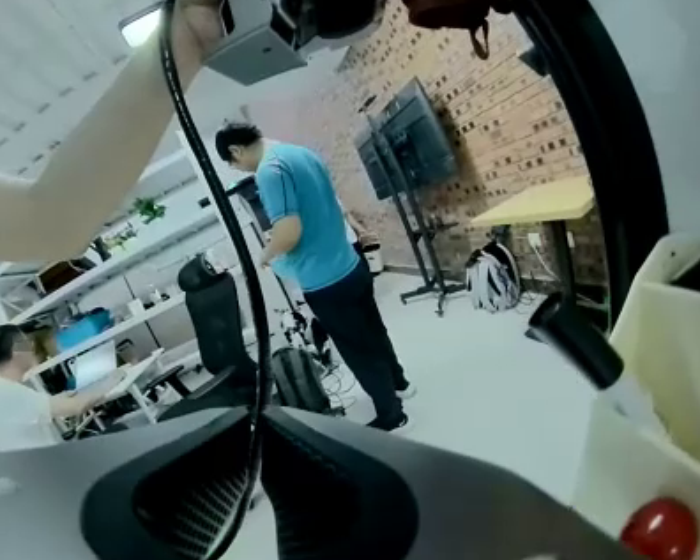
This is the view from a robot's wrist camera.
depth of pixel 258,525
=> 0.81 m.
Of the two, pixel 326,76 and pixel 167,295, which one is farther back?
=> Pixel 326,76.
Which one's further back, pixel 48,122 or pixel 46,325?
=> Pixel 46,325.
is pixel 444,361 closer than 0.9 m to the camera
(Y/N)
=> N.
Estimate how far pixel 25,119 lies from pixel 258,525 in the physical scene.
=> 2.95 m.
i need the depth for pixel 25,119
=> 0.83 m.
